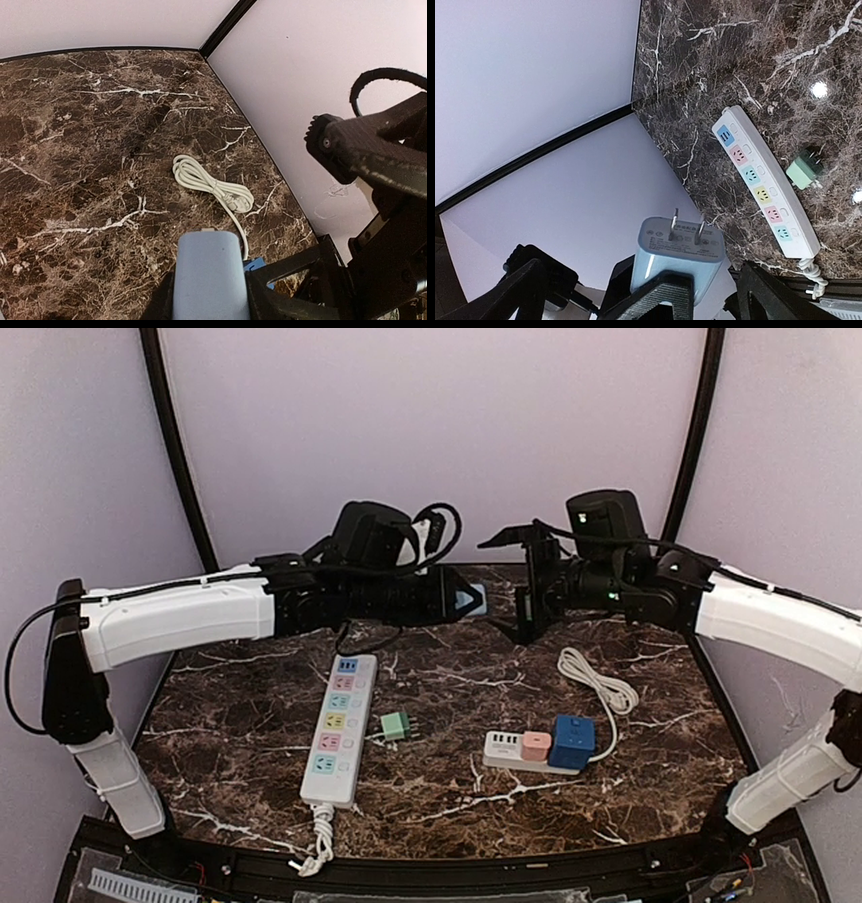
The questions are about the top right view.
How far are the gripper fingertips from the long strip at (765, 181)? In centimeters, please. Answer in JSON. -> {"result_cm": 32.3}
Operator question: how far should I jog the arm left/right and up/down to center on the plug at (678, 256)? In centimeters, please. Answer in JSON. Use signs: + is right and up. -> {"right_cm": 1.6, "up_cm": 0.9}
